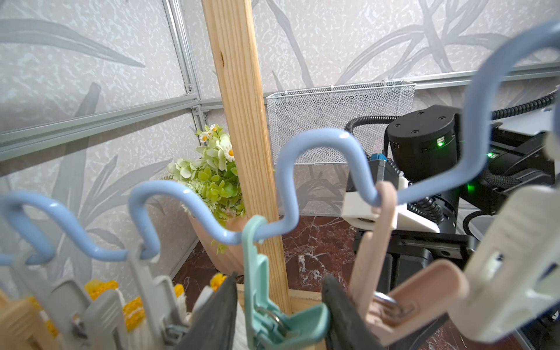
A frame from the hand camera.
Should the gripper go up or down in the onboard camera view so it's aimed squarely at the teal clip at (257, 273)?

up

How far is the teal clip at (257, 273) displaced sideways from the gripper fingers?

left 10mm

